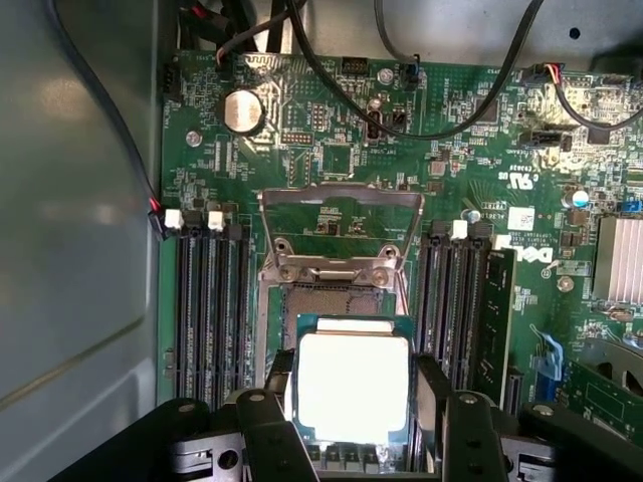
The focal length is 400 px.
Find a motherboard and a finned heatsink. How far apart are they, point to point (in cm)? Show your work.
Motherboard: pixel (467, 233), depth ~ 19.0 cm
Finned heatsink: pixel (619, 258), depth ~ 19.1 cm
Difference across the image ~ 7.6 cm
Depth difference = 19.1 - 19.0 = 0.1 cm
Straight-line distance = sqrt(difference across the image**2 + depth difference**2) = sqrt(7.6**2 + 0.1**2) = 7.6 cm
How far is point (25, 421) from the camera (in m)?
0.119
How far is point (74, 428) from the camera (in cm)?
14.5
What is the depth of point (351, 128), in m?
0.198
